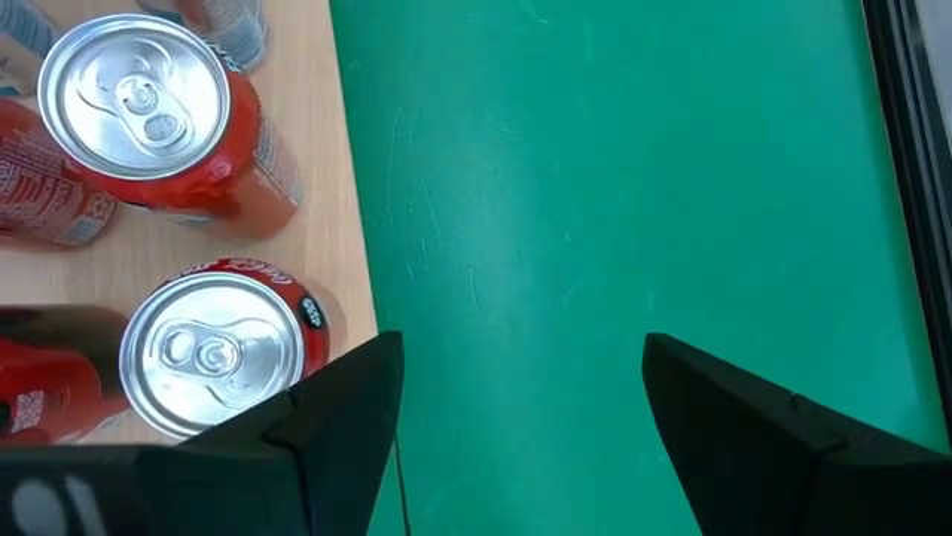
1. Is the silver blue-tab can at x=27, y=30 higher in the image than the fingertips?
yes
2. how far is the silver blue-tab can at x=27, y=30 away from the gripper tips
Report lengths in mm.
293
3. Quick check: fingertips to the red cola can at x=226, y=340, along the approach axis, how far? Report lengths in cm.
4
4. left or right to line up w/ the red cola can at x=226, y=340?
left
